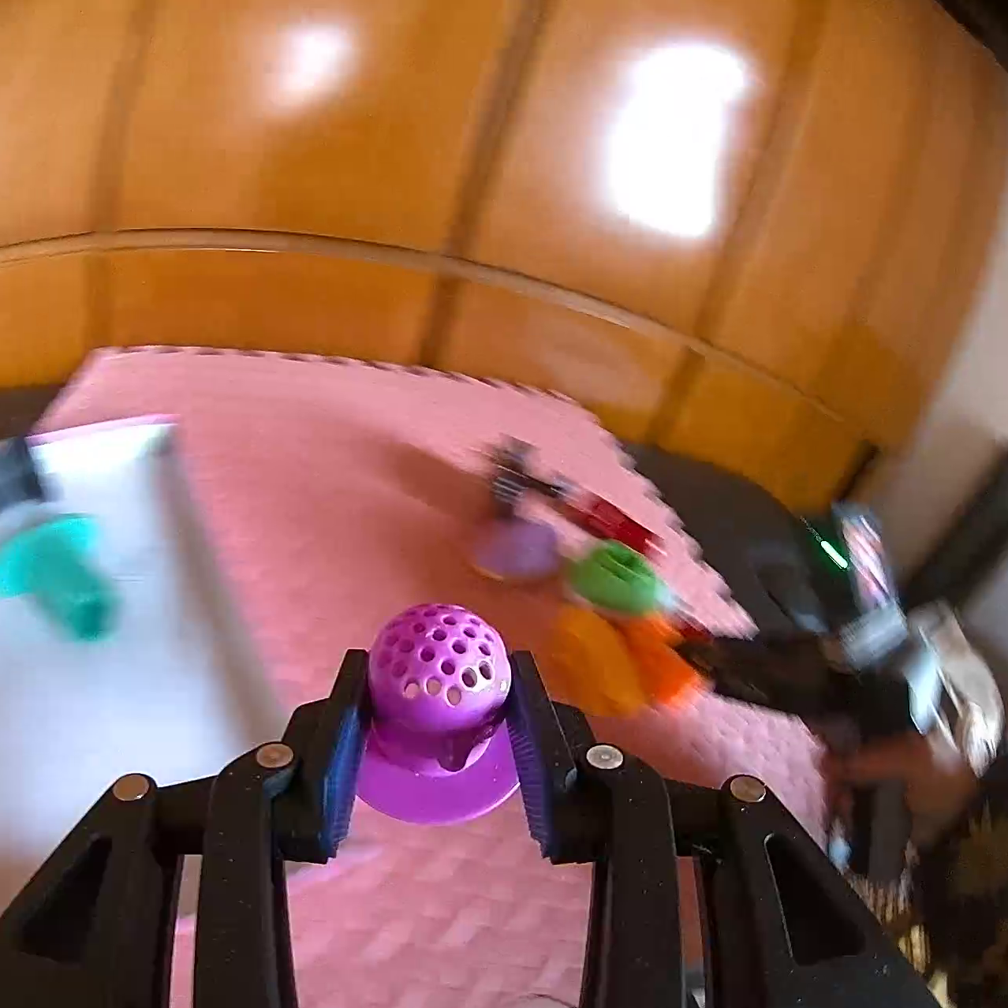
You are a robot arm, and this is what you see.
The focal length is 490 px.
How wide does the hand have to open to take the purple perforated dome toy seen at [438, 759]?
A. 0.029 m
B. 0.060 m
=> A. 0.029 m
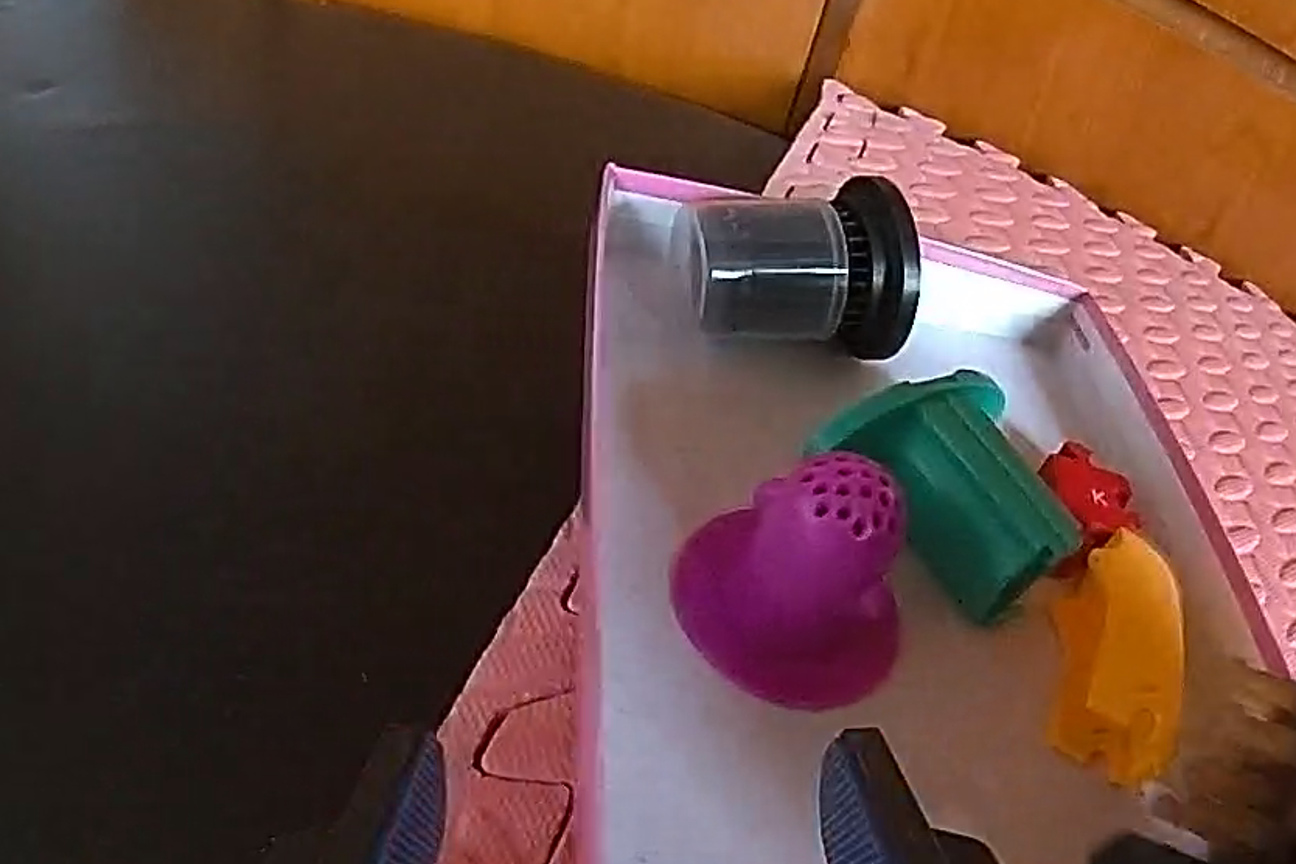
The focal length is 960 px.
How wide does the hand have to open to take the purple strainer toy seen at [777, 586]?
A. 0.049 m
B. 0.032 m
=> A. 0.049 m
